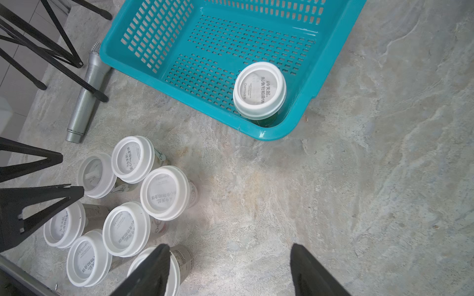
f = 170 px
> how much further does the gripper need to advance to be level with the yogurt cup at pixel column 168, row 192
approximately 12.6 centimeters
> The basket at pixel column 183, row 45 — how far ahead of the fingertips along the approach axis?
approximately 38.4 centimeters
> How big a vertical shift, in the gripper's frame, aims the gripper at the basket?
up by 12.8 centimeters
